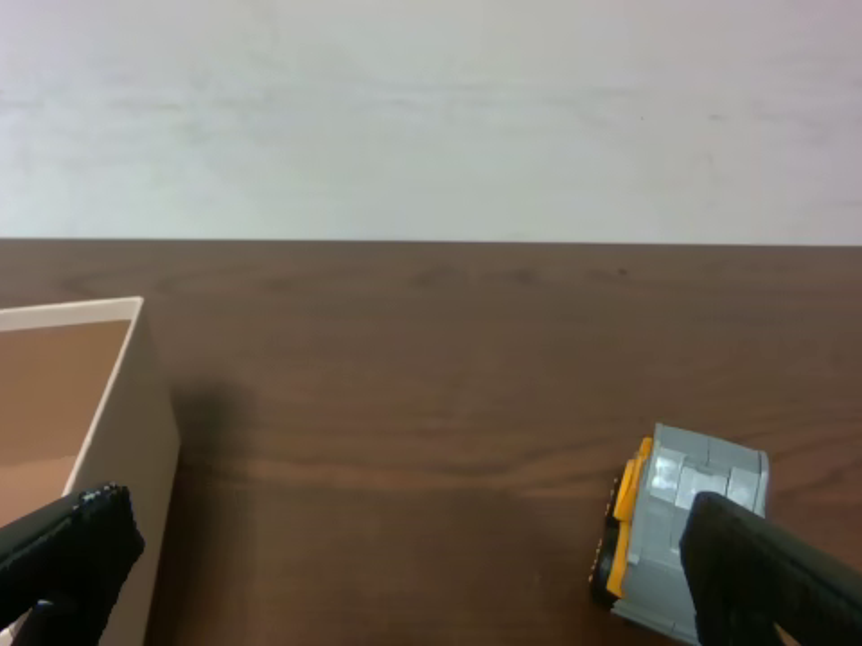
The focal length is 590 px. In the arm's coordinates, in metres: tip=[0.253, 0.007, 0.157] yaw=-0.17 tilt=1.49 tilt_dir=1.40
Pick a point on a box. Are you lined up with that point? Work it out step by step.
Box: pixel (0, 406)
Where the gripper would land if lowered straight down: below the picture
Error right in the picture ≈ -0.222 m
Error up in the picture ≈ 0.181 m
Picture right, in the arm's axes = (cos(yaw), sin(yaw)) = (cos(-0.17), sin(-0.17)) = (0.986, -0.169)
Picture up, in the arm's axes = (-sin(yaw), cos(yaw)) = (0.169, 0.986)
Move = error right × picture right + error up × picture up = -0.222 × (0.986, -0.169) + 0.181 × (0.169, 0.986) = (-0.188, 0.216) m
New position = tip + move = (0.253, 0.007) + (-0.188, 0.216) = (0.065, 0.223) m
Length of the move = √((-0.188)² + 0.216²) = 0.286 m
Lined up (within 0.02 m)? 0.286 ≥ 0.02, so no
